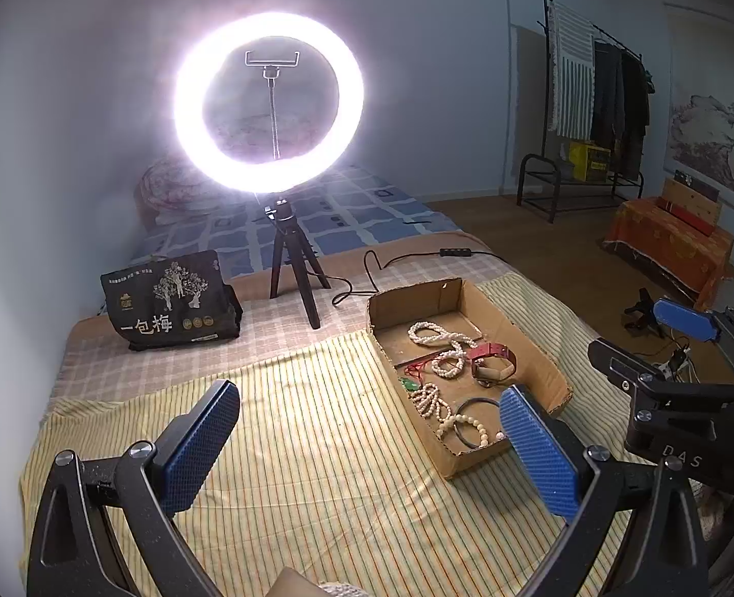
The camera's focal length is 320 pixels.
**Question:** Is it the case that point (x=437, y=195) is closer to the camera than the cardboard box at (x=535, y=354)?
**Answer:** no

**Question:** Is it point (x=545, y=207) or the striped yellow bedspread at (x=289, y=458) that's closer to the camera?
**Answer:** the striped yellow bedspread at (x=289, y=458)

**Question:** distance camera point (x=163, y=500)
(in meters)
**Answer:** 0.053 m

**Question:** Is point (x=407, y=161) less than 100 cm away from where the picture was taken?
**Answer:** no

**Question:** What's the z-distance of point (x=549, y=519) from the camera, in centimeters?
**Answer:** 21.8 cm

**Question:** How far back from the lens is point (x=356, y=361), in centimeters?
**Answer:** 42.2 cm

